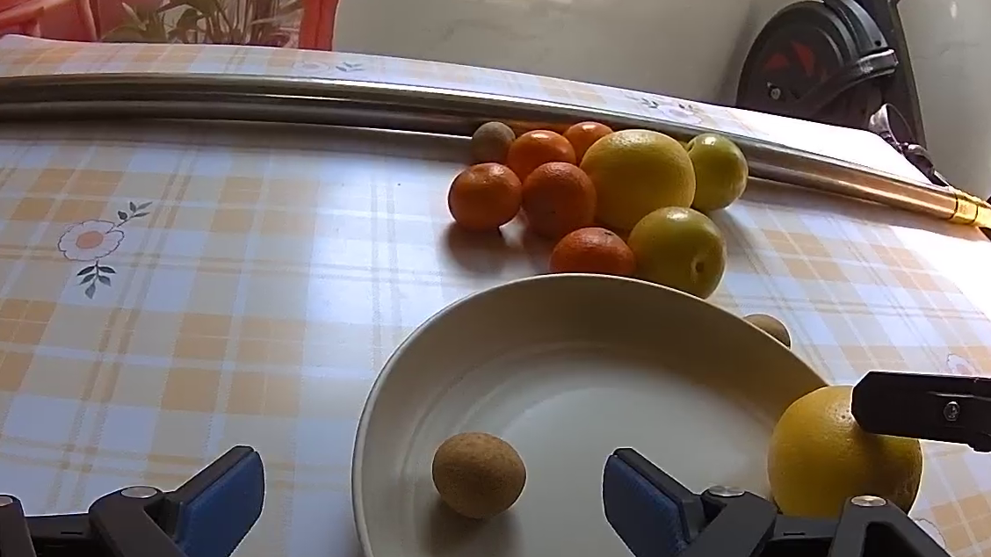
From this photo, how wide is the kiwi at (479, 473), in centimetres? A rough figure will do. 3
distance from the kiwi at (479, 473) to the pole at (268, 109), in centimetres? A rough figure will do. 26
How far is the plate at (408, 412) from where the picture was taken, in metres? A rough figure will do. 0.21
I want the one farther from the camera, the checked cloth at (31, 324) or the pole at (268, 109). pole
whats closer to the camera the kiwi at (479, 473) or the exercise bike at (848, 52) kiwi
